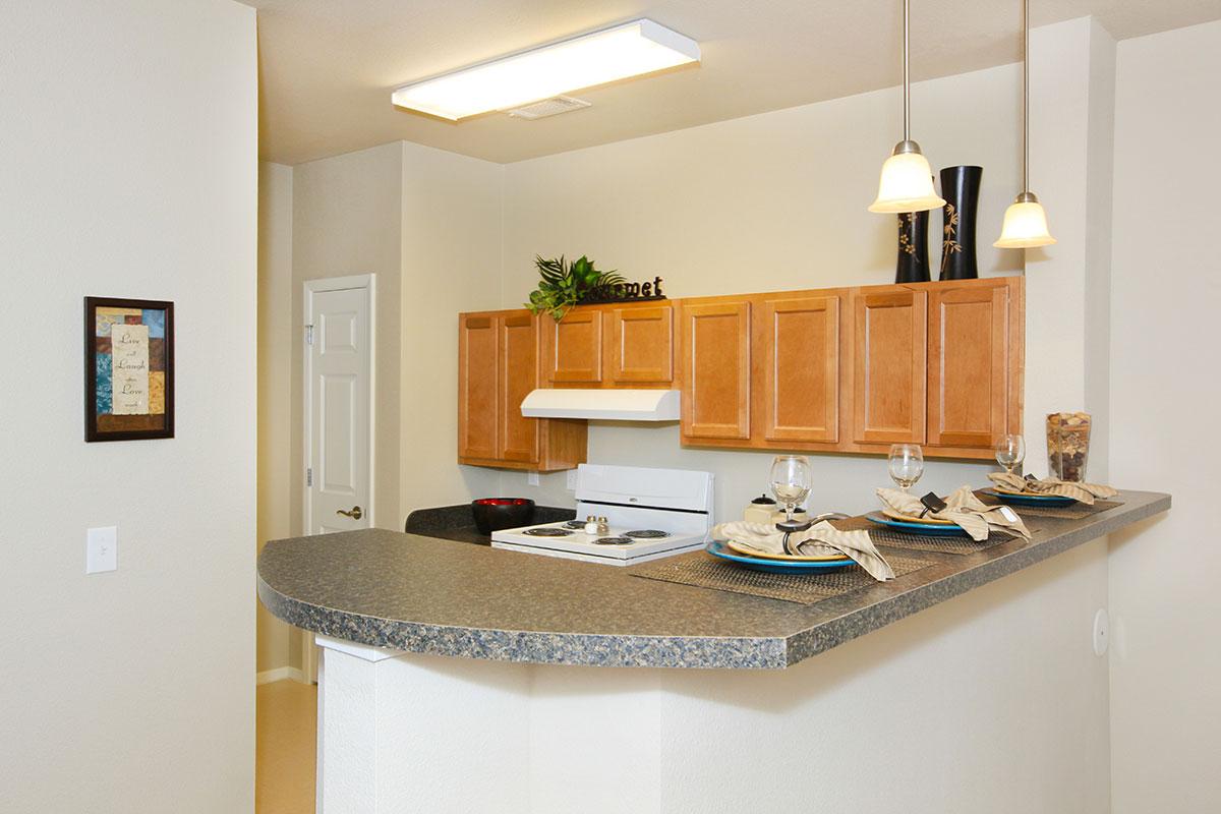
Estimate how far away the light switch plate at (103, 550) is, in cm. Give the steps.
Edges: (102, 526), (102, 573)
Actual size ≈ 13.5 cm
Size in the image = 573 - 526 = 47 px
Focal length ≈ 930 px
Depth = focal length * actual size / size in the image = 930 * 13.5 / 47 = 267.1 cm
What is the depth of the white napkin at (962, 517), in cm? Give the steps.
Edges: (876, 491), (1030, 536)
Actual size ≈ 39.4 cm
Size in the image = sqrt((1030 - 876)^2 + (536 - 491)^2) = 160 px
Depth = focal length * actual size / size in the image = 930 * 39.4 / 160 = 229.0 cm
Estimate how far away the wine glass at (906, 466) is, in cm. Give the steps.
Edges: (906, 444), (906, 489)
Actual size ≈ 12.2 cm
Size in the image = 489 - 444 = 45 px
Depth = focal length * actual size / size in the image = 930 * 12.2 / 45 = 252.1 cm
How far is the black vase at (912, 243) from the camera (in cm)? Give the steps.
Edges: (911, 213), (912, 283)
Actual size ≈ 26.5 cm
Size in the image = sqrt((912 - 911)^2 + (283 - 213)^2) = 70 px
Depth = focal length * actual size / size in the image = 930 * 26.5 / 70 = 352.1 cm
